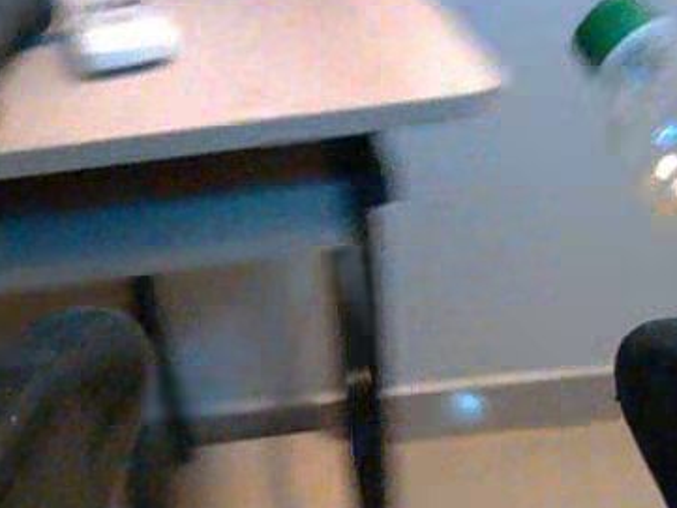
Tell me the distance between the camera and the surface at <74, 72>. About 0.361 metres.
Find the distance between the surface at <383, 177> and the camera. About 0.384 metres.
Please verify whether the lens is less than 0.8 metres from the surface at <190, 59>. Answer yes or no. Yes.
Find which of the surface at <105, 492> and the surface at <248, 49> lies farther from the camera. The surface at <248, 49>.
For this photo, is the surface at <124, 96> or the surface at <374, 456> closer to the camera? The surface at <124, 96>.
